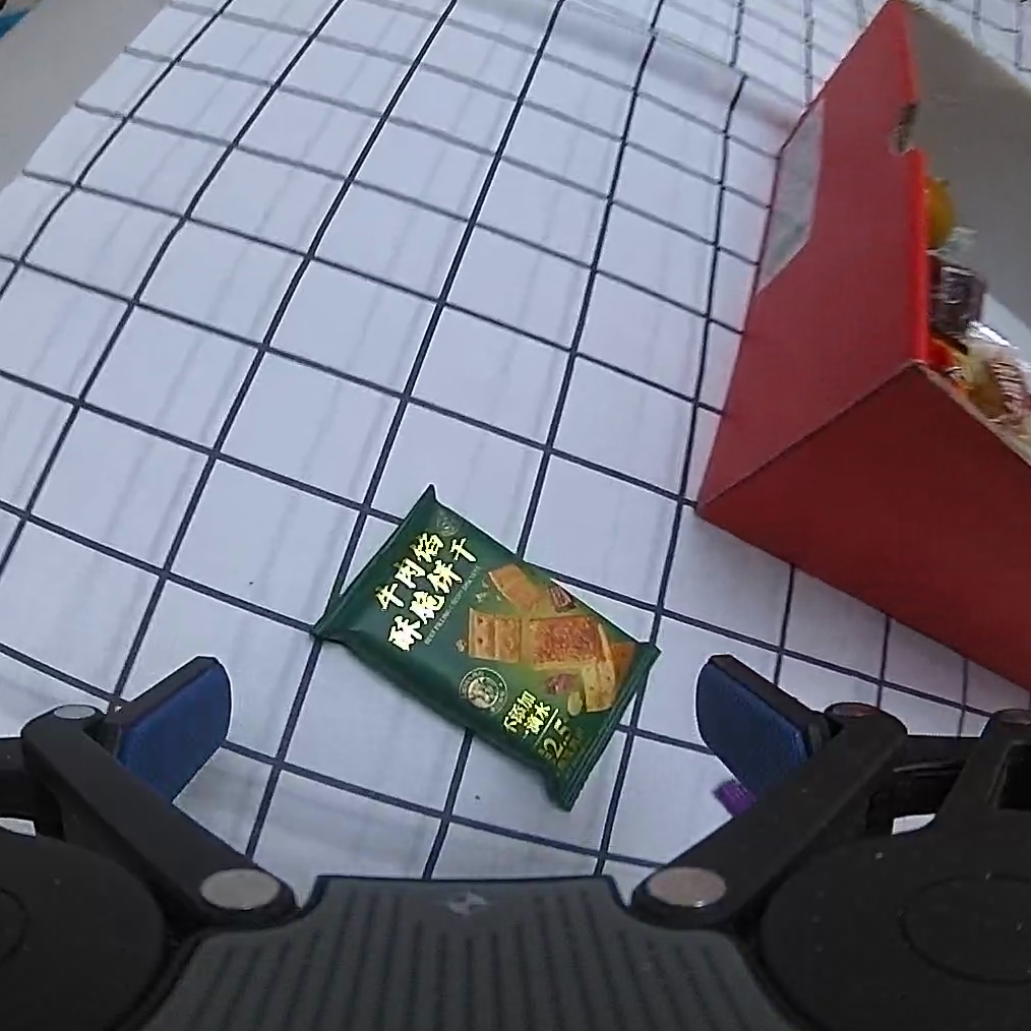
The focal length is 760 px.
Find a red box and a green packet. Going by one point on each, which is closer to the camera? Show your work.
Red box: at (848, 460), depth: about 18.0 cm
Green packet: at (447, 611), depth: about 20.1 cm
Compare the depths: 18.0 < 20.1
Closer: red box
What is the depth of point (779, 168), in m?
0.312
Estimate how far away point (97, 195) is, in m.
0.235
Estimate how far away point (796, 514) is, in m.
0.215
